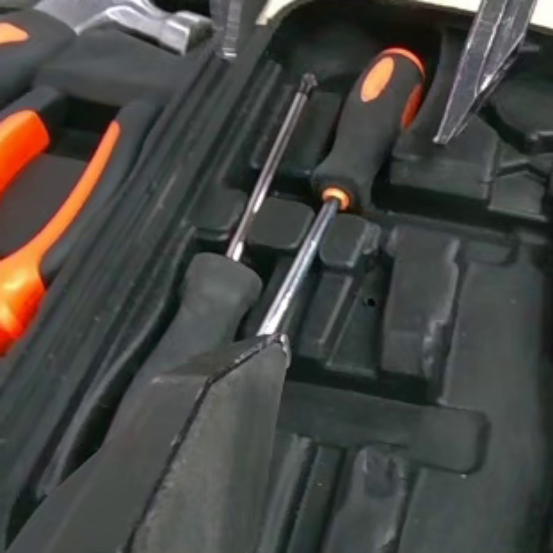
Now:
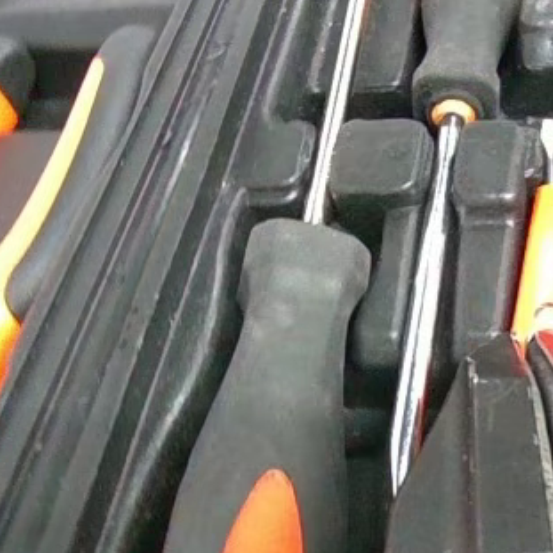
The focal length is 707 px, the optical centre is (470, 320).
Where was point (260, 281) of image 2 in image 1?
[193, 287]
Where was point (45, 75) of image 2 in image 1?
[75, 111]
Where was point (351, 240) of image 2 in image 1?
[251, 273]
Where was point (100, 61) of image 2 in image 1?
[117, 124]
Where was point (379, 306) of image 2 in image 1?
[260, 314]
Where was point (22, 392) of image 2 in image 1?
[45, 325]
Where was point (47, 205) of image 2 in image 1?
[70, 215]
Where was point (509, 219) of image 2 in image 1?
[348, 277]
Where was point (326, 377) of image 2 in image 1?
[220, 348]
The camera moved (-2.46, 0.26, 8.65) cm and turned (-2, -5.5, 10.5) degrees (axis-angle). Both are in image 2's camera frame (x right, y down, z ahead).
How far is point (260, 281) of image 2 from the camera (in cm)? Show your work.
In image 1: (193, 287)
Lens distortion: small
With the camera's turn undone = (193, 287) rotated by (2, 5.5, -10.5) degrees = (265, 307)
Disparity in y = 307 − 281 = 26 px
Pixels from centre = 307 − 320 = -13 px
Depth = (focal length × move down − pixels from centre × move ahead) ÷ disparity = (707 × 0.26 − (-13) × 8.65) ÷ 26 = (183.82 − (-112.45)) ÷ 26 = 296.27 ÷ 26 = 11.4 cm
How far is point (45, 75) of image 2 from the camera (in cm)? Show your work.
In image 1: (75, 111)
Lens distortion: too large to triangulate
Depth by eye ≈ 16.3 cm
